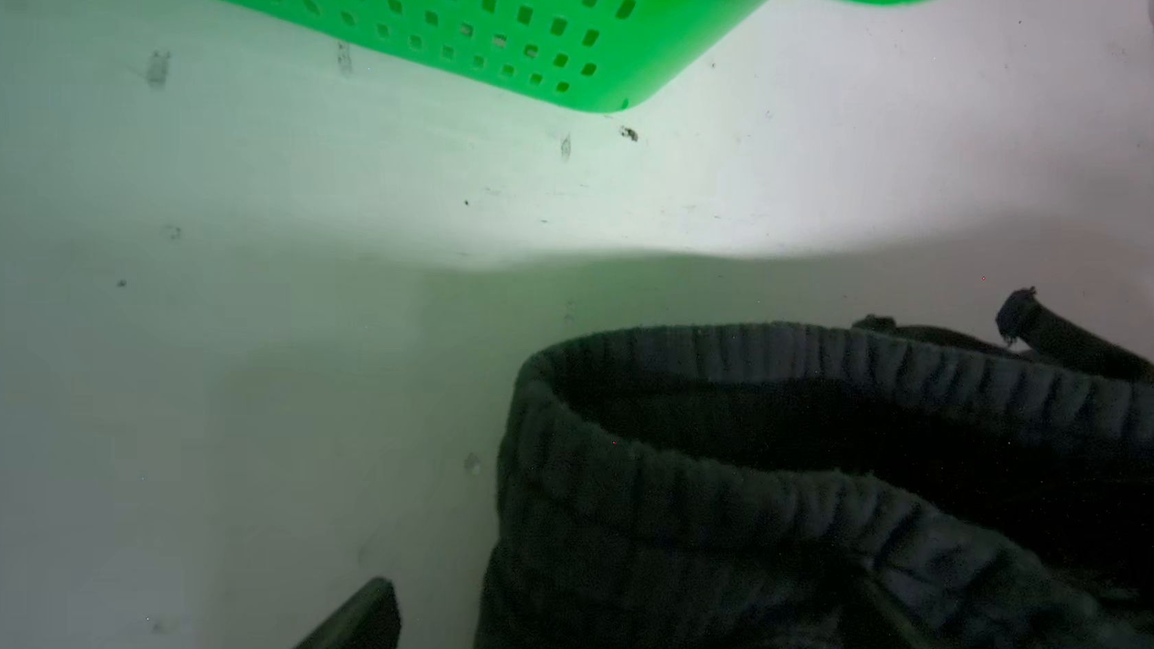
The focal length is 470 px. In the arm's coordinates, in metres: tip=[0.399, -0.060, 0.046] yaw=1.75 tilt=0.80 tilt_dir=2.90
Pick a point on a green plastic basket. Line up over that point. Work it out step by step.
Green plastic basket: pixel (573, 18)
Going straight down, the gripper lands at: (567, 567)
Offset right in the image ≈ -0.016 m
Offset up in the image ≈ 0.112 m
Image right, in the arm's axes = (cos(yaw), sin(yaw)) = (cos(1.75), sin(1.75)) = (-0.178, 0.984)
Image up, in the arm's axes = (-sin(yaw), cos(yaw)) = (-0.984, -0.178)
Move = offset right × image right + offset up × image up = -0.016 × (-0.178, 0.984) + 0.112 × (-0.984, -0.178) = (-0.107, -0.036) m
Goal = tip + move = (0.399, -0.060) + (-0.107, -0.036) = (0.292, -0.096) m
Length of the move = √((-0.107)² + (-0.036)²) = 0.113 m
Lined up before the move (within 0.02 m)? 0.113 ≥ 0.02, so no
